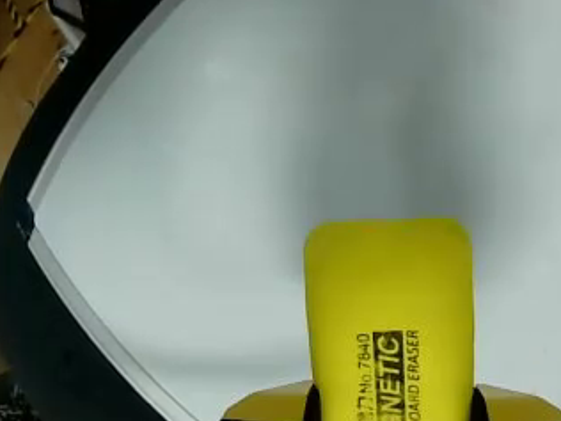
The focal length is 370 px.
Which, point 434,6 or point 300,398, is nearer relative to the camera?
point 300,398

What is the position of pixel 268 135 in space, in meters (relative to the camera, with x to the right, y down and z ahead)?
(-0.007, -0.037, 0.188)

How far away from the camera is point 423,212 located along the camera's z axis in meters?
0.167

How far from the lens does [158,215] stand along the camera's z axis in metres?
0.202

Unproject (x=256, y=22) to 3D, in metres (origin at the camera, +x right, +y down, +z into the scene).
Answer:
(-0.020, -0.105, 0.194)

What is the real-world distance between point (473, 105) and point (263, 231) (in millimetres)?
122

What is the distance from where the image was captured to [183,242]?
0.197 m

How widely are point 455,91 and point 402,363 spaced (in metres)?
0.139

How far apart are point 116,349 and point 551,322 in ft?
0.826

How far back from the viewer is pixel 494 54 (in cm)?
16.1

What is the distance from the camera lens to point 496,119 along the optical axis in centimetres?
16.0

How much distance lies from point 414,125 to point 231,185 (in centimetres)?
9.6

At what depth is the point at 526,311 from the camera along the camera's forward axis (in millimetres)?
152

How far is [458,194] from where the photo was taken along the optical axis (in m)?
0.163

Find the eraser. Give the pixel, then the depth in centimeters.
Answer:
(387, 370), 8.7 centimeters

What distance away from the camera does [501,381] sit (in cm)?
15.3

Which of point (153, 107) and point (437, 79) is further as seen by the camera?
point (153, 107)
